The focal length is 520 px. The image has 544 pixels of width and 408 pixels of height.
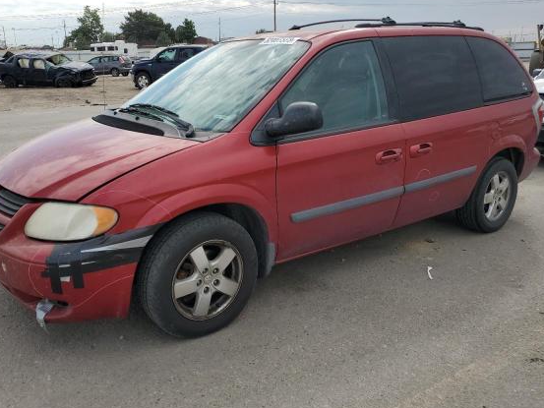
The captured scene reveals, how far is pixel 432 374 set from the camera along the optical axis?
276cm

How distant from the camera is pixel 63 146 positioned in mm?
3128

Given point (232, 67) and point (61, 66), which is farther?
point (61, 66)

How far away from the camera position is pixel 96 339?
9.87ft

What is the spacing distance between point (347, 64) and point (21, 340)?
2.69 m

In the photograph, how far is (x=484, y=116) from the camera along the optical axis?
14.2ft

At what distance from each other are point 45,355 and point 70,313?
393mm

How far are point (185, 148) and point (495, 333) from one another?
2112mm

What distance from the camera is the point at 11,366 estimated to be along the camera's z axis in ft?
8.99

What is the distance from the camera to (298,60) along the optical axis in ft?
11.0

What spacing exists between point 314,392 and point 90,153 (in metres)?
1.76

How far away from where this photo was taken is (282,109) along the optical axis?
10.5 ft

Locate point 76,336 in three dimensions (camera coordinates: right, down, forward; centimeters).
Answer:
(-114, 77, 302)

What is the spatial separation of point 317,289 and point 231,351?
957mm

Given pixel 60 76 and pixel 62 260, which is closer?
pixel 62 260

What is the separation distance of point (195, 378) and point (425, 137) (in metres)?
2.36

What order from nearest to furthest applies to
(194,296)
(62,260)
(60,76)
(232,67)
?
1. (62,260)
2. (194,296)
3. (232,67)
4. (60,76)

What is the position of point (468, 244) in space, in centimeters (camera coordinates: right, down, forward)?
(170, 35, 459)

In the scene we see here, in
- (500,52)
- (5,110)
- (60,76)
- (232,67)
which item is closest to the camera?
(232,67)

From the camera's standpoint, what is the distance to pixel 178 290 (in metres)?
2.85

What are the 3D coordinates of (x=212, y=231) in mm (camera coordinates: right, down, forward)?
(-325, 151, 2878)

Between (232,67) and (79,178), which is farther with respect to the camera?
(232,67)

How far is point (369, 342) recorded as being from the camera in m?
3.05
